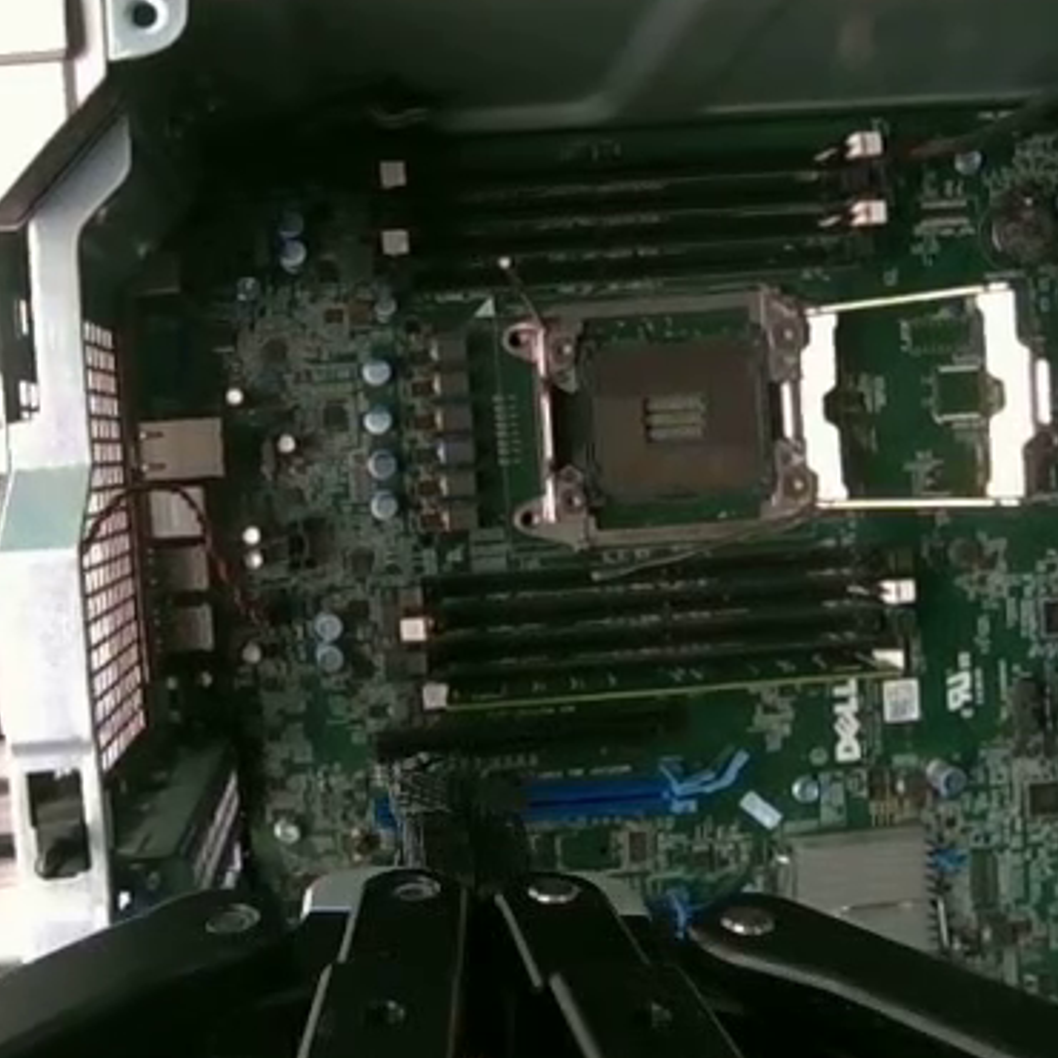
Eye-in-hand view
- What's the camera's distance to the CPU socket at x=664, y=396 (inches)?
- approx. 13.8 in
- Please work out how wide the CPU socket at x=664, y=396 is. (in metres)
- approx. 0.082 m
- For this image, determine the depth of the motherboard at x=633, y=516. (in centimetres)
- approx. 35.2 cm
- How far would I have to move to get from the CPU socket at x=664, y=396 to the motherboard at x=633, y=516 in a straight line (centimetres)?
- approx. 3.9 cm
